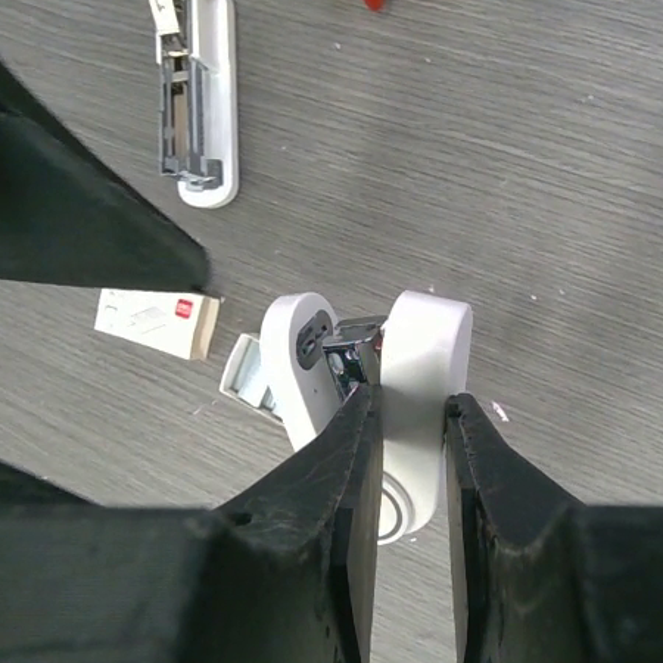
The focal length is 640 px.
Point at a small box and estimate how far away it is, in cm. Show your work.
Pixel: (161, 320)
Edges: (97, 309), (214, 331)
Size in the image = √((214 - 97)² + (331 - 309)²) = 119 px
Physical size ≈ 5.9 cm
Depth = focal length × physical size / size in the image = 640 × 5.9 / 119 = 31.7 cm
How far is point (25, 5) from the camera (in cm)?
33.9
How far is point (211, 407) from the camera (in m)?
0.311
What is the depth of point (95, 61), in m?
0.328
